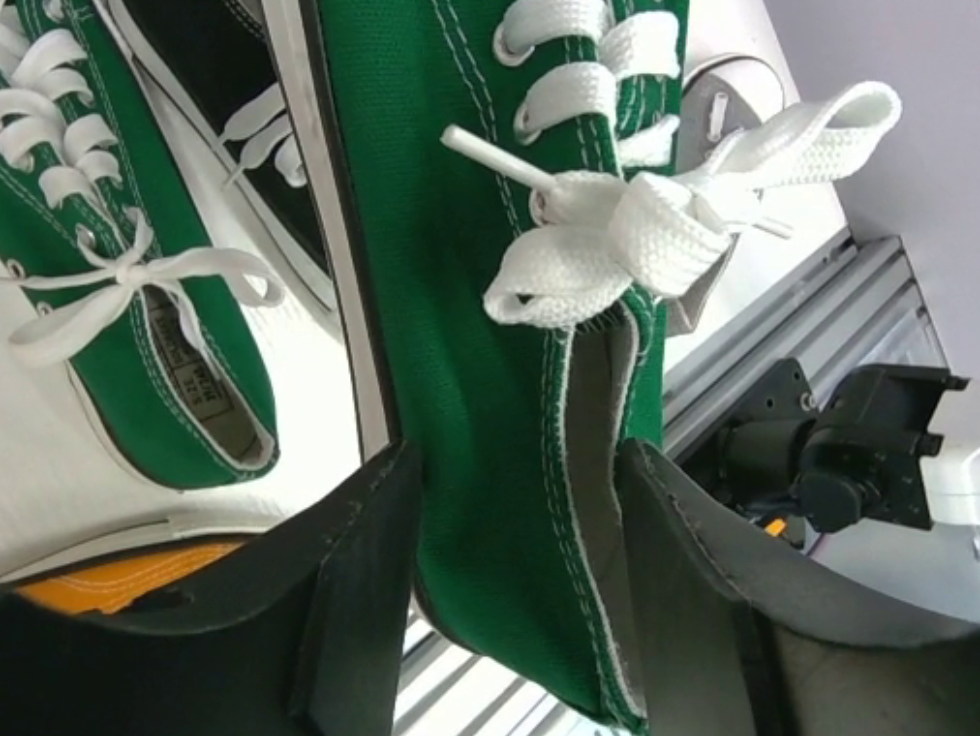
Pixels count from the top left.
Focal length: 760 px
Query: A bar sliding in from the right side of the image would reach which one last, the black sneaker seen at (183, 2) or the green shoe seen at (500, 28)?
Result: The black sneaker.
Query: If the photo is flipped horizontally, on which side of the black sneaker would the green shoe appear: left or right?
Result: Left.
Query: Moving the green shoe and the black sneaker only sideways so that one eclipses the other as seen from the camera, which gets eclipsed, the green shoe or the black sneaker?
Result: The black sneaker.
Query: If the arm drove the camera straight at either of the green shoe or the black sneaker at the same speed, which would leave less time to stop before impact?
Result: The green shoe.
